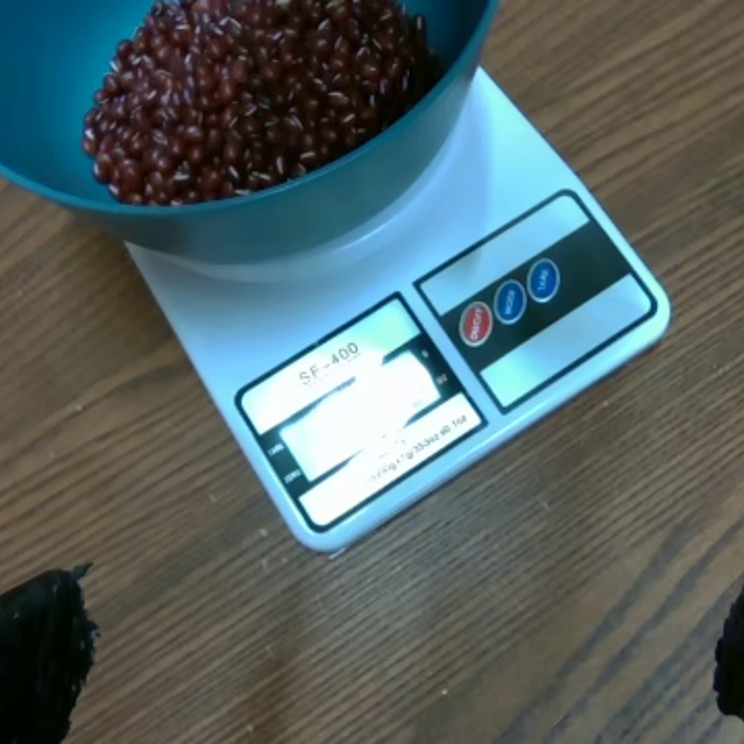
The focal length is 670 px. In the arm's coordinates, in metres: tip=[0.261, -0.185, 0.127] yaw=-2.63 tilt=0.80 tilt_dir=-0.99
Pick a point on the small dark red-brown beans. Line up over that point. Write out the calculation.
Small dark red-brown beans: pixel (251, 94)
Going straight down, the gripper lands at: (443, 614)
Gap right in the image ~ -0.060 m
Gap up in the image ~ 0.158 m
Image right, in the arm's axes = (cos(yaw), sin(yaw)) = (cos(-2.63), sin(-2.63)) = (-0.872, -0.490)
Image up, in the arm's axes = (-sin(yaw), cos(yaw)) = (0.490, -0.872)
Move = gap right * image right + gap up * image up = -0.060 * (-0.872, -0.490) + 0.158 * (0.490, -0.872) = (0.130, -0.108) m
New position = tip + move = (0.261, -0.185) + (0.130, -0.108) = (0.391, -0.293) m
Distance to move = sqrt(0.130**2 + (-0.108)**2) = 0.169 m
Lined up before the move (within 0.02 m)? 0.169 >= 0.02, so no
